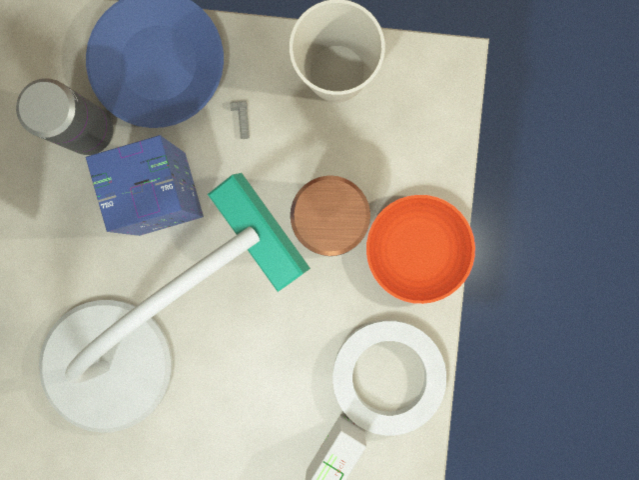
how far is the spot at (427,299) from the spot at (196,66) in real life
A) 19 centimeters B) 34 centimeters C) 63 centimeters D) 10 centimeters
B)
how far is the hex key seen at (242,117) from the bowl seen at (420,249) in real life
A) 46 centimeters B) 23 centimeters C) 12 centimeters D) 93 centimeters
B)
how far is the spot at (334,194) from the cup seen at (336,49) in real life
A) 19 centimeters B) 37 centimeters
A)
how far is the spot at (635,382) from the can seen at (63,117) in real life
A) 141 centimeters B) 296 centimeters C) 67 centimeters
A)
how far is the spot at (336,108) from the spot at (498,13) in real life
A) 67 centimeters B) 103 centimeters
B)
depth check: the cup seen at (336,49) vs the can seen at (63,117), which is farther
A) the can B) the cup
B)
The hex key seen at (242,117) closer than the spot at (635,382)?
A) No B) Yes
B)
